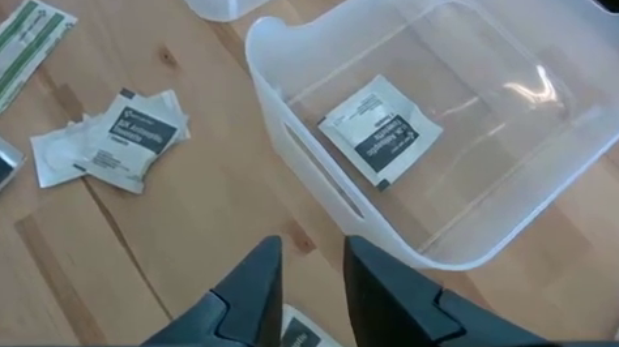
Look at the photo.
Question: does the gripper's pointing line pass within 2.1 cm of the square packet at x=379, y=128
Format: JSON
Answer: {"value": false}

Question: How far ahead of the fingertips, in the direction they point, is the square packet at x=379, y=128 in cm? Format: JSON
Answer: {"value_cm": 15.6}

